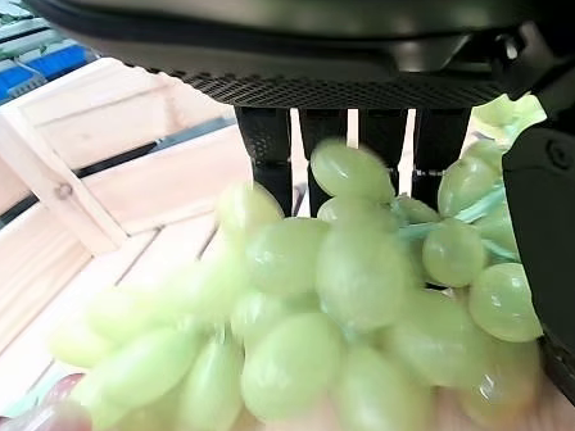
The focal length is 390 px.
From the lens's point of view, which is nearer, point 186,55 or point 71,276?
point 186,55

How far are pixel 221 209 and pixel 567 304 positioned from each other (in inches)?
4.04

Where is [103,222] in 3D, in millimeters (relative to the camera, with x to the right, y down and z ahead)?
(-157, 6, 370)

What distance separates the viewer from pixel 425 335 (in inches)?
3.97

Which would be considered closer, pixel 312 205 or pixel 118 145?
pixel 312 205

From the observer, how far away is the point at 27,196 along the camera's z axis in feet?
1.201

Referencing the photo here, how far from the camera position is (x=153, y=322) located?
0.487 ft

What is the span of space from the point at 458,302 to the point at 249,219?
68 mm

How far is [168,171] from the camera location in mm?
342

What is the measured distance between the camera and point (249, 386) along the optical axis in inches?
4.21

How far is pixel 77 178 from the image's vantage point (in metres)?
0.354

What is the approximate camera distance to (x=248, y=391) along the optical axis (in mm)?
107

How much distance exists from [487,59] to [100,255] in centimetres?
37.9

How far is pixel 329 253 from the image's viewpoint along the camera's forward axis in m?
0.104

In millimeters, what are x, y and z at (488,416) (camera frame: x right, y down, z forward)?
(57, 57, 103)

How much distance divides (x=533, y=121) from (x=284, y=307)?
12.2cm
